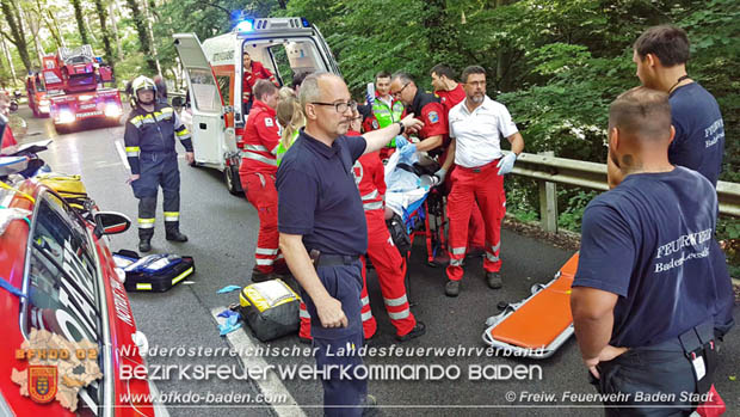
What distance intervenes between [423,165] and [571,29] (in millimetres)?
3803

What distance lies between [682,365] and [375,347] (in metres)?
2.37

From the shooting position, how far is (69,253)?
2053mm

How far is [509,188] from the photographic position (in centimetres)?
838

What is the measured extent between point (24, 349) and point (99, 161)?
12.2 meters

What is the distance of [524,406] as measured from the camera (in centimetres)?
298

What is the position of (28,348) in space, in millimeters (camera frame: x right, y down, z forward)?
(-936, 382, 1372)

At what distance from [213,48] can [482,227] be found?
566cm

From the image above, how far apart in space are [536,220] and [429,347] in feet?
10.3

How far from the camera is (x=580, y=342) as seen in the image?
1790 mm

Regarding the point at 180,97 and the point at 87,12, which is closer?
the point at 180,97

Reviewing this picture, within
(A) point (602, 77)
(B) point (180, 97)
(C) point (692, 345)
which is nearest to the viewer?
(C) point (692, 345)

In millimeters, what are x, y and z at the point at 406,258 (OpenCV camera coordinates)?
(312, 430, 4297)

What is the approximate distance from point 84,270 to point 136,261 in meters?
3.46

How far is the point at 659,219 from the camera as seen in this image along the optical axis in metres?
1.66

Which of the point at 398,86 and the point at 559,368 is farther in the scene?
the point at 398,86

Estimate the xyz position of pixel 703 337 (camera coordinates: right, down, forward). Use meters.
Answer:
(1.17, 0.45, 1.76)

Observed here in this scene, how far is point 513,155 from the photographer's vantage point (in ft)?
14.4

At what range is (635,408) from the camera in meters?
1.75

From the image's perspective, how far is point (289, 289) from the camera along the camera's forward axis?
426 centimetres

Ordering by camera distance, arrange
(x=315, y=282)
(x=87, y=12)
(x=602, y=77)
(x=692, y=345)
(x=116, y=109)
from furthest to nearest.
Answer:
(x=87, y=12) → (x=116, y=109) → (x=602, y=77) → (x=315, y=282) → (x=692, y=345)

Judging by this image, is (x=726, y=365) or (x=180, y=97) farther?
(x=180, y=97)

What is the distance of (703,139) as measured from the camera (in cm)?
272
